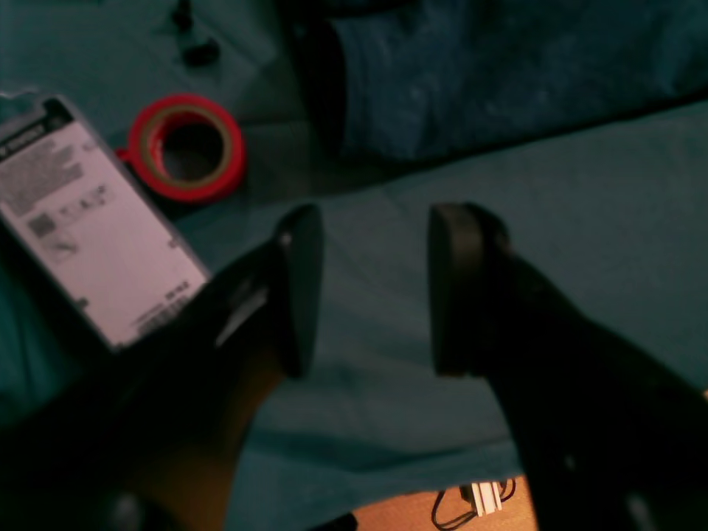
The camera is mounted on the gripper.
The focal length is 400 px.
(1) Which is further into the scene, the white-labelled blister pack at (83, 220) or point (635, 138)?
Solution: Point (635, 138)
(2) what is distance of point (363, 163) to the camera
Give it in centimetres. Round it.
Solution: 20 centimetres
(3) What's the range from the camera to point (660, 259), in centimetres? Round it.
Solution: 21 centimetres
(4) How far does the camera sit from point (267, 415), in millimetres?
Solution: 190 millimetres
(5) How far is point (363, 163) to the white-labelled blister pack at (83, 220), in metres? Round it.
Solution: 0.12 metres
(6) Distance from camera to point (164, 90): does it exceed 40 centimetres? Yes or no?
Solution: No
